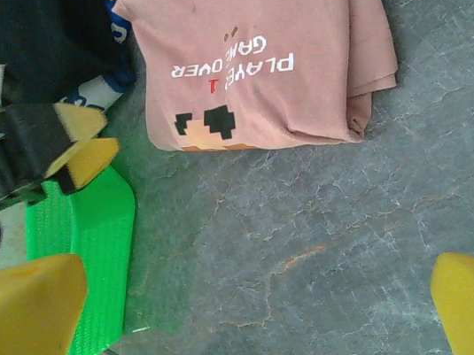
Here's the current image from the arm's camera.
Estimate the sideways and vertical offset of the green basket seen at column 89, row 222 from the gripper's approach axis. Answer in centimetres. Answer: Go 21.4 centimetres left and 21.4 centimetres down.
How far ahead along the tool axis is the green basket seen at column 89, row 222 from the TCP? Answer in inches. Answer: Close to 11.0 inches.
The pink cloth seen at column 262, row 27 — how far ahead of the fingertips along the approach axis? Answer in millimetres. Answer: Looks like 201 millimetres.
